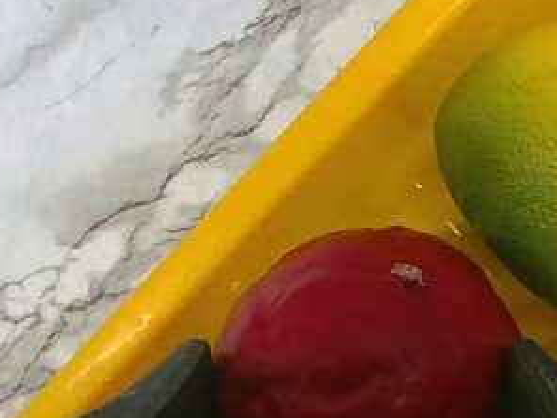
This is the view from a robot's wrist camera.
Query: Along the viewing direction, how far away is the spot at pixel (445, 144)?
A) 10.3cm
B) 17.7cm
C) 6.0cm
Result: B
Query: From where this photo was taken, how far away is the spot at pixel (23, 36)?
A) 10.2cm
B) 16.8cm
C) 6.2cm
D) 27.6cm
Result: D
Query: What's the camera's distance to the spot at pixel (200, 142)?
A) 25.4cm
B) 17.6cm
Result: A
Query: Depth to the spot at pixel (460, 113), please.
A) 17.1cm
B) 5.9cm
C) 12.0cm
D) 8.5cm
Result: A
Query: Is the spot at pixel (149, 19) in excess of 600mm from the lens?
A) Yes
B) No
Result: B
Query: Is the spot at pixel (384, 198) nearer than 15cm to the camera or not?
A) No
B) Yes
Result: A
